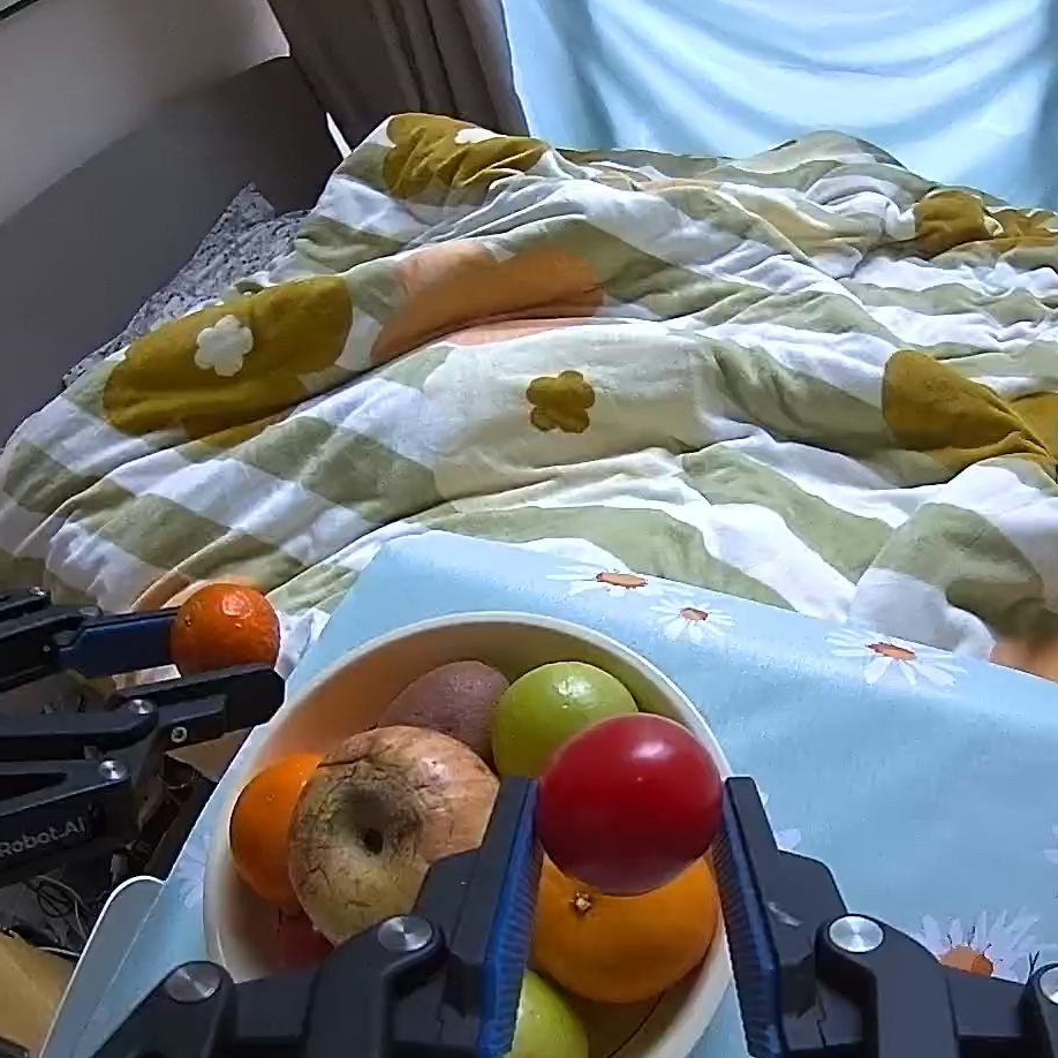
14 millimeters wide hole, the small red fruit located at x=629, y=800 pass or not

No

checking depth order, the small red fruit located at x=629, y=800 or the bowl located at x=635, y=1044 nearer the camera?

The small red fruit

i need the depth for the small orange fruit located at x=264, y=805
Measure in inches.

8.6 inches

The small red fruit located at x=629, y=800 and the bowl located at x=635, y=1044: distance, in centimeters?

13.5 centimeters

